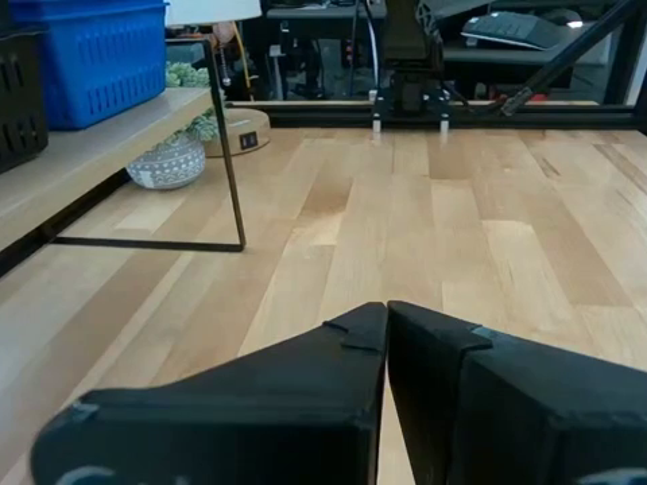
Q1. the spot at pixel 93,352 vs the spot at pixel 525,257, which is further away
Tell me briefly.
A1. The spot at pixel 525,257 is deeper.

Q2. does the spot at pixel 28,262 sit further than 1000 mm away from the lens
A2. no

Q3. How far into the scene is the spot at pixel 258,117, counting from the camera in mm? Tell me briefly.
A3. Maybe 768 mm.

Q4. Which lies at a shorter distance from the camera: the spot at pixel 20,197 or the spot at pixel 375,229? Tell me briefly.
A4. The closer one is the spot at pixel 20,197.

Q5. Estimate, in the real 3D scene, the distance from the spot at pixel 20,197 to the spot at pixel 258,117. (Unit: mm) Tell me briefly.
A5. Roughly 610 mm.

